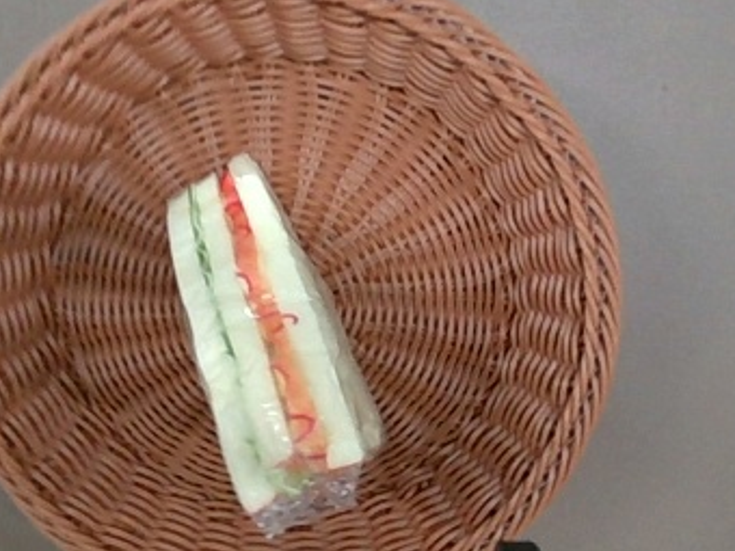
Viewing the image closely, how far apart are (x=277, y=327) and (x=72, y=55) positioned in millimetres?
138

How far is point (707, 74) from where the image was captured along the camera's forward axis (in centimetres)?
39.9

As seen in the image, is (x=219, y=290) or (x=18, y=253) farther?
(x=18, y=253)

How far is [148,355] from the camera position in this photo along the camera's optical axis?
0.399m

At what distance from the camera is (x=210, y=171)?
383 mm

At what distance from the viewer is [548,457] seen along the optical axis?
1.202 feet

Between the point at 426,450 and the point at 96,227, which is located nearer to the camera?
the point at 96,227

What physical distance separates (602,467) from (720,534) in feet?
0.244

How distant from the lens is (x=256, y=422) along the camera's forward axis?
11.65 inches

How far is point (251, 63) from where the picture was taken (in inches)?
14.97

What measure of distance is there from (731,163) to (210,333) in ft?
0.849

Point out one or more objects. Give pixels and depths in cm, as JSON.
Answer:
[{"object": "basket", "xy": [50, 145], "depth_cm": 35.8}]

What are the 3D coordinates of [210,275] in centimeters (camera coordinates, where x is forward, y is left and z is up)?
(33.5, 6.4, 0.0)

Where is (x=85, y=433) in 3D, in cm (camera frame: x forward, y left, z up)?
(40.0, 13.8, -7.7)

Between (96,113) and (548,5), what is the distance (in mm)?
210

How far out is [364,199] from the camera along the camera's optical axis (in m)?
0.386

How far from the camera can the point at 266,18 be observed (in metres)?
0.348

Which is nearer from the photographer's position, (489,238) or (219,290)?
(219,290)
